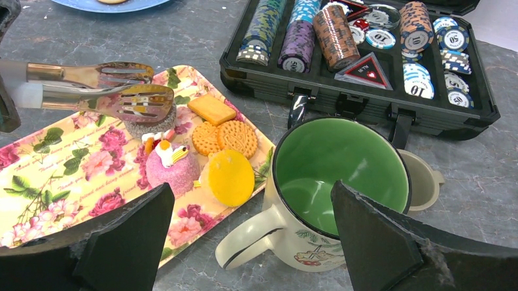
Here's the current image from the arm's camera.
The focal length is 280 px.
Horizontally, relative to the green-lined mug, is the yellow treat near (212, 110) left or right in the picture?
Answer: left
Which sideways direction, as seen in the image, moves the gripper away from the floral tray near (66, 174)?
Answer: right
Relative to the green-lined mug, is the pink cake on the left or the right in the image?
Answer: left
To place the yellow treat at the floral tray near (66, 174), would a person move it down or up in the picture?
Answer: down
Given the pink cake, is the yellow treat down or up from it in the picture?
Answer: up
